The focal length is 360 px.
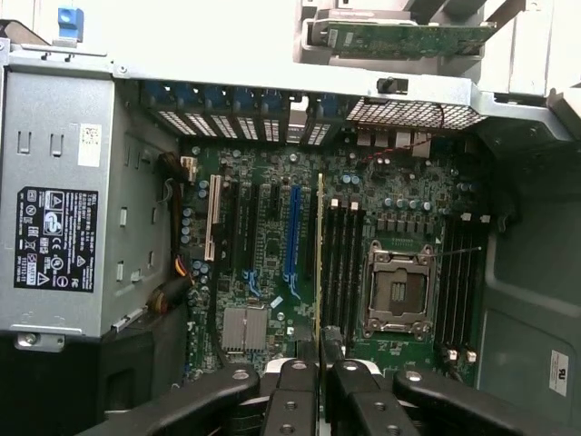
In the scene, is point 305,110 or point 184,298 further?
point 184,298

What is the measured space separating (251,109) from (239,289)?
190 mm

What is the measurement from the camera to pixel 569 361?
26.4 cm

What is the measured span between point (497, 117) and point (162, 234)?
11.45 inches

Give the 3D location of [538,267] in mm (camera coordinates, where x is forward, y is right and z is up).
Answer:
(307, 216, -39)

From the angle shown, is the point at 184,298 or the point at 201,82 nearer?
the point at 201,82

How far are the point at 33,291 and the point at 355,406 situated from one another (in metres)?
0.226

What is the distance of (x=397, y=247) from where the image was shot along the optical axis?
374mm

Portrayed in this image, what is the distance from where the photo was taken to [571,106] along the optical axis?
22.7cm

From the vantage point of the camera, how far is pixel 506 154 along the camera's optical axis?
0.314 m

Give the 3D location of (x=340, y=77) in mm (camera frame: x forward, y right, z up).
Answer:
(220, 32, 89)

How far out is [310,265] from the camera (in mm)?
371

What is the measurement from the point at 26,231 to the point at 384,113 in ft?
0.913

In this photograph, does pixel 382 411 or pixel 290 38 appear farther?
pixel 290 38

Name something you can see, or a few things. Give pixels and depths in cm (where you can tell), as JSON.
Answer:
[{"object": "motherboard", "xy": [263, 273], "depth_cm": 37.2}, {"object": "empty CPU socket", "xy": [398, 291], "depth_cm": 37.3}, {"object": "ram", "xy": [319, 263]}]

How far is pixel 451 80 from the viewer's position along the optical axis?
0.725 ft

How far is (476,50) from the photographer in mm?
342

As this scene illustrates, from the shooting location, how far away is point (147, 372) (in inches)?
9.95
